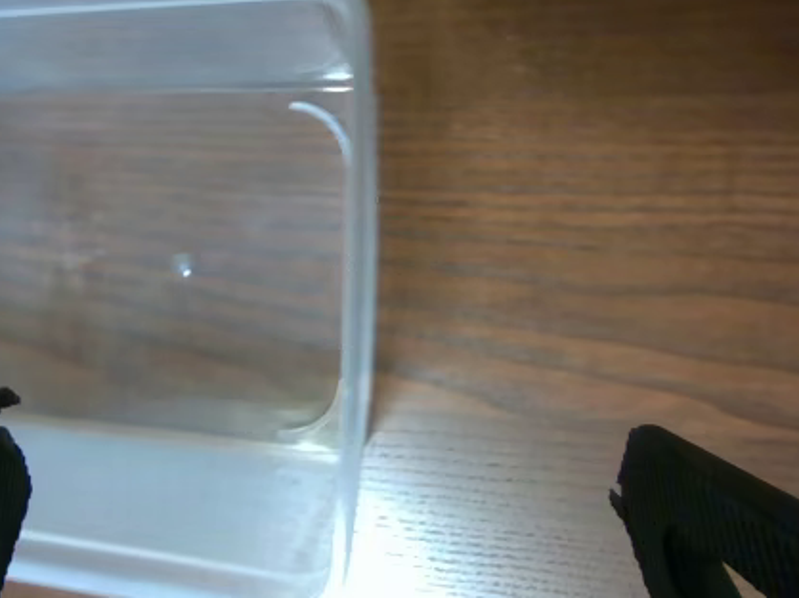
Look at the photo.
Question: how much further forward from the jaw tips to the container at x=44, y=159
[m]
Answer: 0.221 m or so.

Question: Looking at the image, does the container sit to the right of the end effector? (Y/N)
Answer: N

